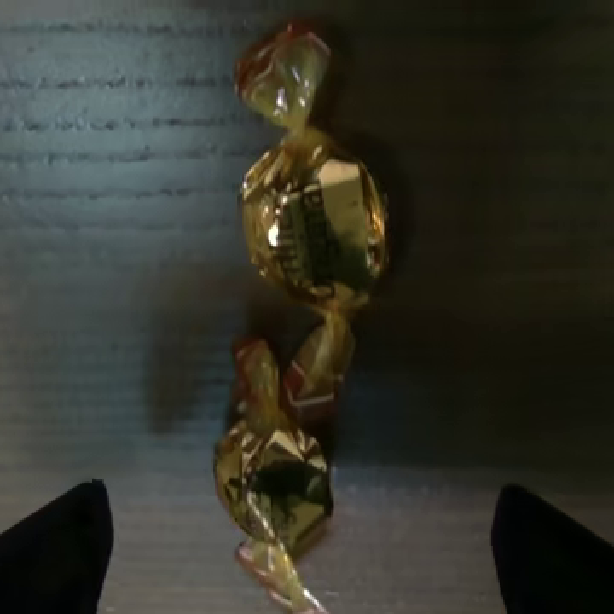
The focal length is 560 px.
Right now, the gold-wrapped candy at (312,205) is 5 cm from the gripper tips.
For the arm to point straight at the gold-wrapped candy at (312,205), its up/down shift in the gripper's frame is 5 cm up.
